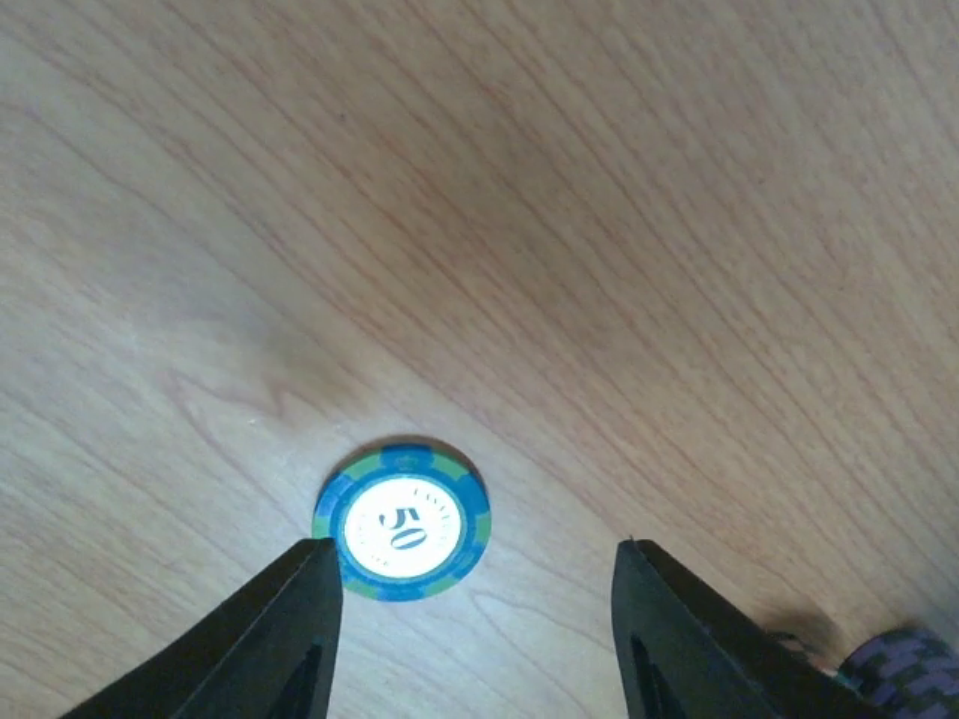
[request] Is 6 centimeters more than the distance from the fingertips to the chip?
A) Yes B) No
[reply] A) Yes
